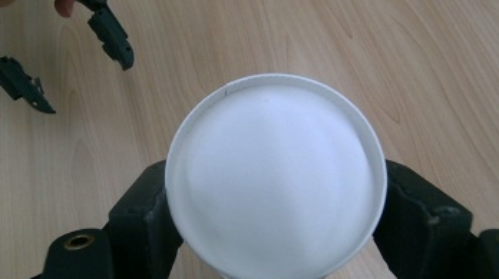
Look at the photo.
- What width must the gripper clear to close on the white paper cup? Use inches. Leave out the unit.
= 2.2
